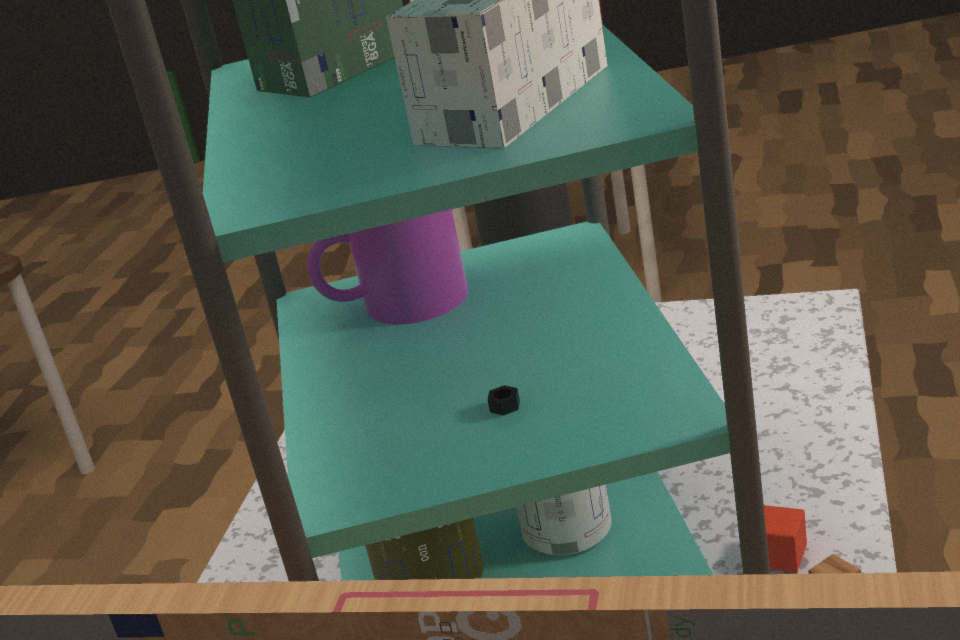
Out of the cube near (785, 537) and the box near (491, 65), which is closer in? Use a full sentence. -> Comparing the cube near (785, 537) with the box near (491, 65), the nearer to the camera is the box.
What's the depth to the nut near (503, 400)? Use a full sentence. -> Seen from the camera, the nut near (503, 400) lies at a depth of 83.9 cm.
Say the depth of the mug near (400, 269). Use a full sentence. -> Seen from the camera, the mug near (400, 269) lies at a depth of 96.2 cm.
